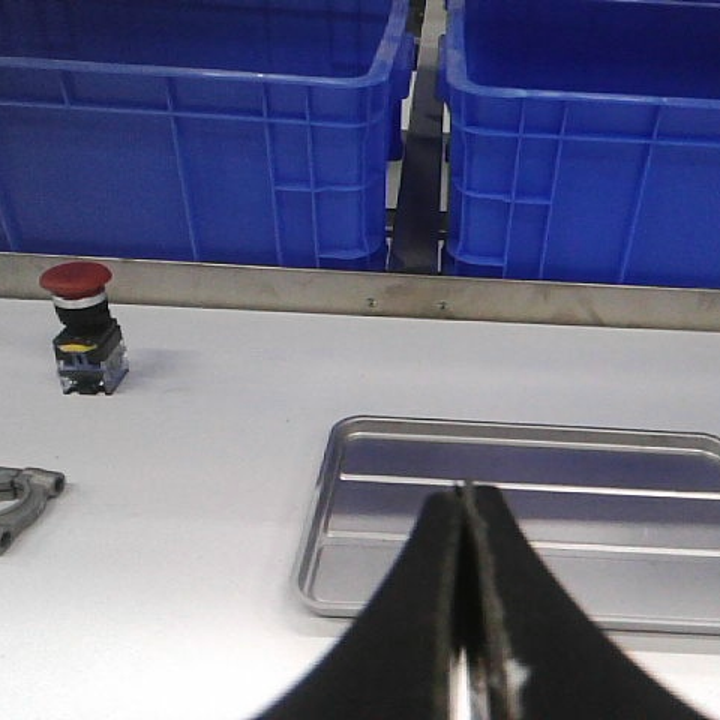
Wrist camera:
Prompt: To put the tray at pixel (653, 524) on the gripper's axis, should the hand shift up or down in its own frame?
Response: To aim directly at the tray at pixel (653, 524), the end effector must shift, in its own frame, down.

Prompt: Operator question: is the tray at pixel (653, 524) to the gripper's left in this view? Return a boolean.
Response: False

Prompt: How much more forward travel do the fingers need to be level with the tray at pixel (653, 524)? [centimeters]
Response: Ignoring sideways offset, the tray at pixel (653, 524) is ahead of the fingertips along the tool axis by 23.1 centimeters.

